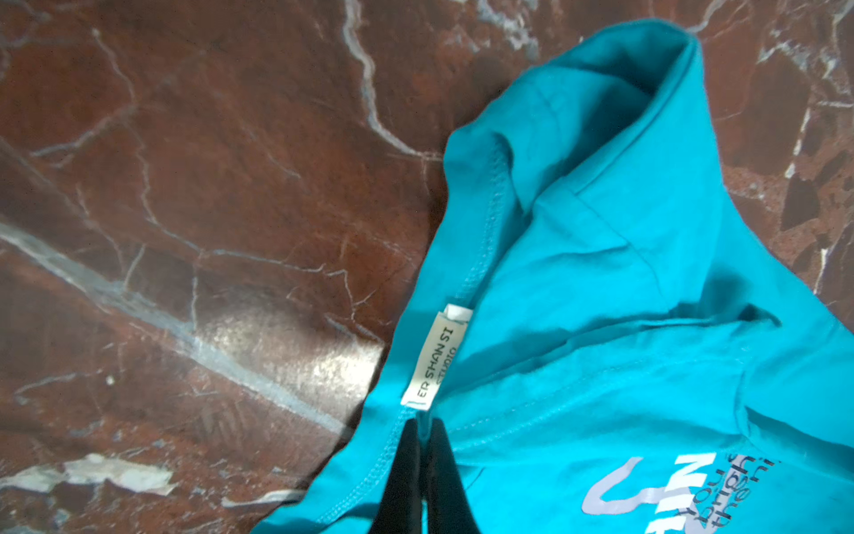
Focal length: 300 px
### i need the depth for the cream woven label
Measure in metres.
0.113 meters

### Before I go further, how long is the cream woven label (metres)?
0.043 meters

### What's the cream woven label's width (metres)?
0.013 meters

